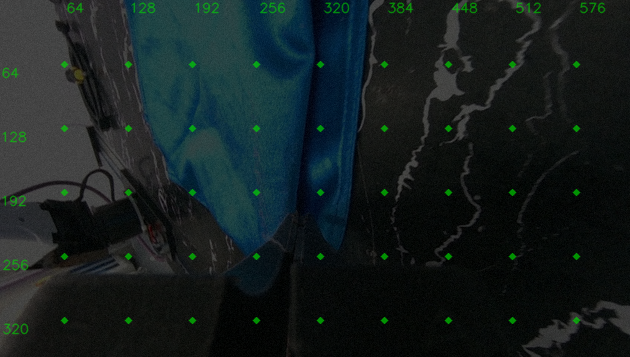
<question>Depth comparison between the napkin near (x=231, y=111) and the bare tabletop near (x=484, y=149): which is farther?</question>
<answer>the napkin</answer>
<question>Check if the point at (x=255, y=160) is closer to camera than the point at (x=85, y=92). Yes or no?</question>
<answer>yes</answer>
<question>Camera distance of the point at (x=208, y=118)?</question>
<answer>roughly 0.222 m</answer>
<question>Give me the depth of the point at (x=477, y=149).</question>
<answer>roughly 0.099 m</answer>
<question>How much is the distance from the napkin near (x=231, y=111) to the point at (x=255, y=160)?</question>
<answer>roughly 0.039 m</answer>
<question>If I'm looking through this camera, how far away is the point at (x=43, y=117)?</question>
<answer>roughly 0.596 m</answer>
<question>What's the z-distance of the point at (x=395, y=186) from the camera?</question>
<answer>roughly 0.127 m</answer>
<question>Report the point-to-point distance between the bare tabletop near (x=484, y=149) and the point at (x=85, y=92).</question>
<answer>roughly 0.679 m</answer>
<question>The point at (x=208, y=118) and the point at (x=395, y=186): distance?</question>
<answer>roughly 0.150 m</answer>
